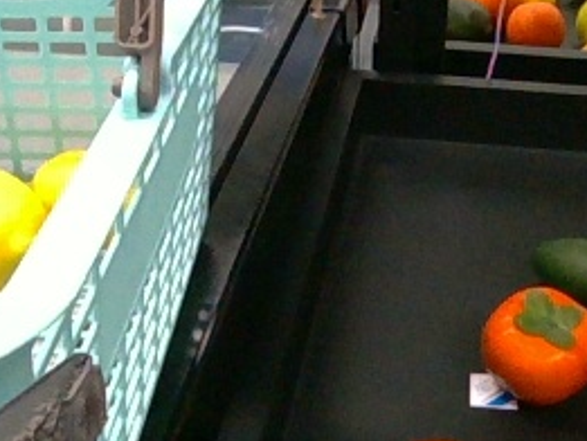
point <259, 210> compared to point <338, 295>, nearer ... Point <259, 210>
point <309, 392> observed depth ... 66 cm
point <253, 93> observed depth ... 73 cm
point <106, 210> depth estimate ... 23 cm
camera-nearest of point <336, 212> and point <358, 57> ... Point <336, 212>
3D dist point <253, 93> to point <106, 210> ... 51 cm
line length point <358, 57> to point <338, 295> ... 36 cm
